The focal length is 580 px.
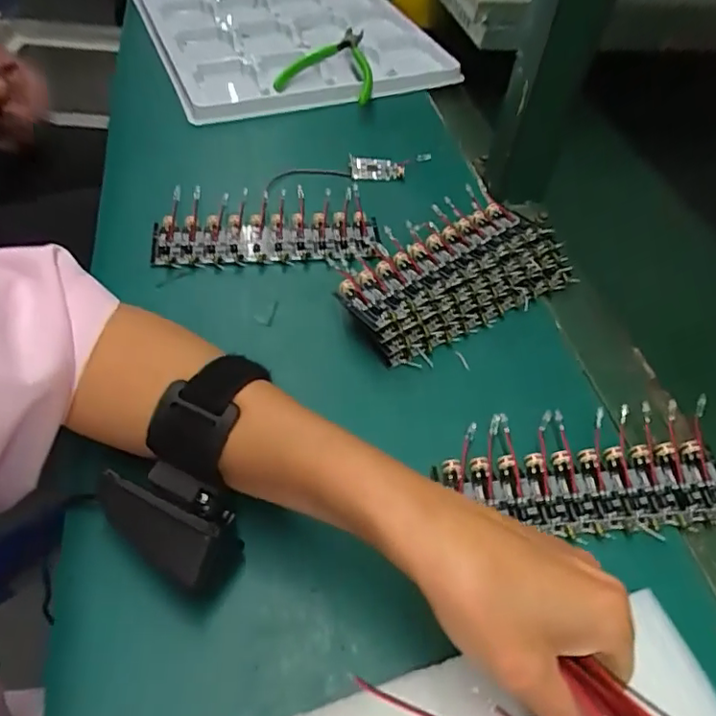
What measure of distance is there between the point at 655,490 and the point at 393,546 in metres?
0.18

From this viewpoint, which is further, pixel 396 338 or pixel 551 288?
pixel 551 288

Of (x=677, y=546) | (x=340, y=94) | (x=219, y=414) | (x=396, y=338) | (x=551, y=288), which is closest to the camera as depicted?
(x=219, y=414)

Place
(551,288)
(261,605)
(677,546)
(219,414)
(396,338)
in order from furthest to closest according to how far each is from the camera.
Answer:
(551,288)
(396,338)
(677,546)
(261,605)
(219,414)

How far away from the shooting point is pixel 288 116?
0.56 meters

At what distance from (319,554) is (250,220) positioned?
253mm

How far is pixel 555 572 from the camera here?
20.6cm

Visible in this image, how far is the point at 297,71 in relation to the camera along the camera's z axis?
1.977 feet

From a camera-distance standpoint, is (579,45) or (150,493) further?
(579,45)

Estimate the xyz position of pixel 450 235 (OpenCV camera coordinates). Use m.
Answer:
(0.066, -0.087, 0.413)

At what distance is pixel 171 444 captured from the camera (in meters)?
0.25

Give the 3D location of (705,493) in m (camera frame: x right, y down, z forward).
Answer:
(0.191, 0.075, 0.319)

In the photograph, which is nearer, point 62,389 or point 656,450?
point 62,389

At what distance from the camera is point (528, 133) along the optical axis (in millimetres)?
451

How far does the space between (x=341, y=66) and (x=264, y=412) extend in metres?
0.51

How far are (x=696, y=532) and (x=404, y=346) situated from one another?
0.19m

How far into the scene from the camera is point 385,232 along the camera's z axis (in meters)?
0.41

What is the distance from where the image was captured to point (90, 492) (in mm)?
284

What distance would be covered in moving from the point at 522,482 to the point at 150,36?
2.095ft

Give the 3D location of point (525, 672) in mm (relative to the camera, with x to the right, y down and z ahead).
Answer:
(57, 107, 198)

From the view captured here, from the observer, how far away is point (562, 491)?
31.0cm

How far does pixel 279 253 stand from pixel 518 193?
0.701ft

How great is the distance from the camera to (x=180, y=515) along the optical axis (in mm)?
250
